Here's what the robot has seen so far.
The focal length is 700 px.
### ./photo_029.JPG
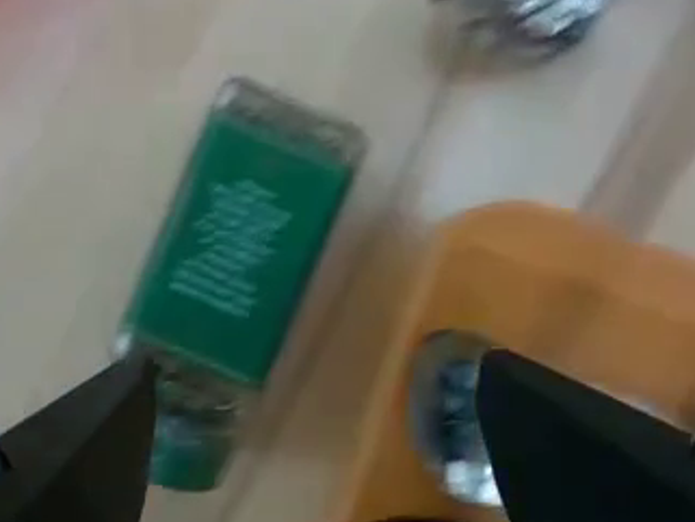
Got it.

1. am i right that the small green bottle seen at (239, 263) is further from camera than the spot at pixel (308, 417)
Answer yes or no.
no
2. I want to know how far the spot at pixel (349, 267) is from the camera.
224mm
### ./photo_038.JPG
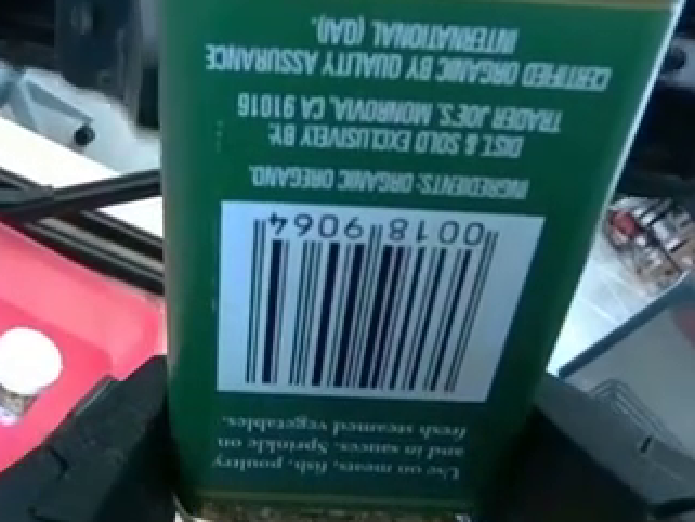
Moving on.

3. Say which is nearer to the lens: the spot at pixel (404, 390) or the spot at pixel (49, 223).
the spot at pixel (404, 390)
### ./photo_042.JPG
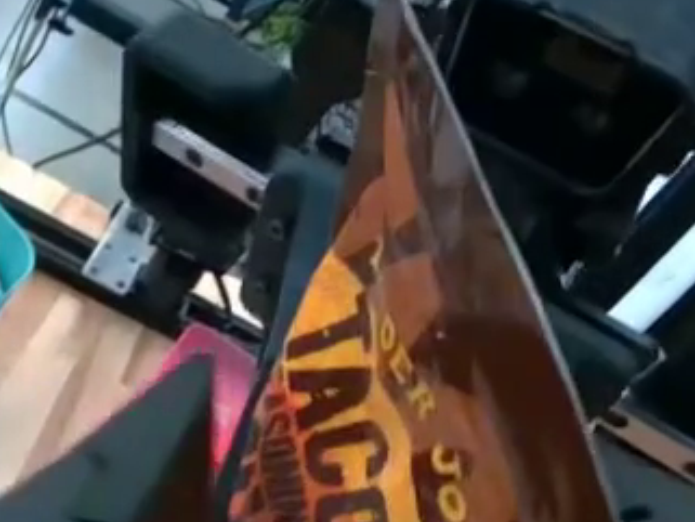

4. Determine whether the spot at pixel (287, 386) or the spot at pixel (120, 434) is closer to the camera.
the spot at pixel (120, 434)
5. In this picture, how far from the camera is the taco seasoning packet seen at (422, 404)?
83mm
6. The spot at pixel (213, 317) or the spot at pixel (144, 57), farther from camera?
the spot at pixel (213, 317)
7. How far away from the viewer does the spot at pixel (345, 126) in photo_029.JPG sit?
222mm
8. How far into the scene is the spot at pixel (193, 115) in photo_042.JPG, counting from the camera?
191mm
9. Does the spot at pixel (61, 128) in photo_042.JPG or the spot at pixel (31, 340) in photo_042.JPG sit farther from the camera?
the spot at pixel (61, 128) in photo_042.JPG
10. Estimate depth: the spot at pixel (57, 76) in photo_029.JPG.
213mm
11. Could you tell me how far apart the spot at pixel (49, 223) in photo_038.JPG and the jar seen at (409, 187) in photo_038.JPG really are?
681mm
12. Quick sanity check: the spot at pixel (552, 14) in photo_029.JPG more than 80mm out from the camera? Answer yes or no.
yes
